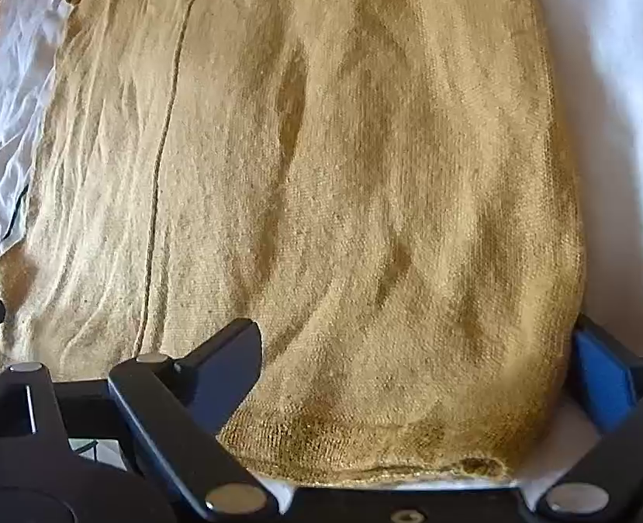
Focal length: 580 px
Relative to the camera, is the spot at <351, 403> nearer than the spot at <128, 333>? Answer yes or no. -> Yes
Checking: how far is the spot at <127, 23> from the spot at <128, 333>? -> 8.2 in
Let me know the depth of the spot at <541, 76>. -> 5.6 in
